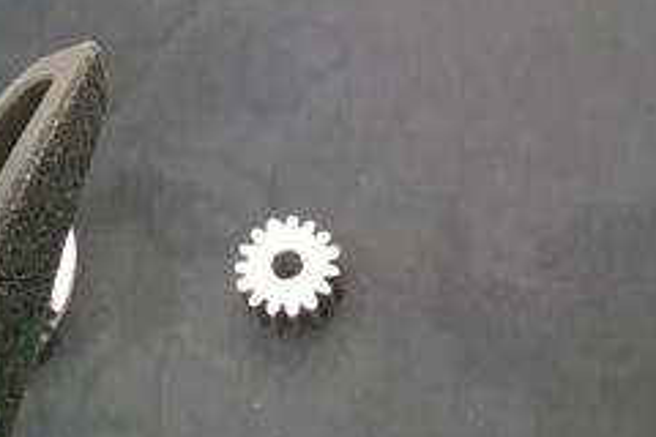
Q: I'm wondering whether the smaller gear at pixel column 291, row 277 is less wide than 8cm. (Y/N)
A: Y
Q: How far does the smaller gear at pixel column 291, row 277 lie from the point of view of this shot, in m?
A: 0.452m
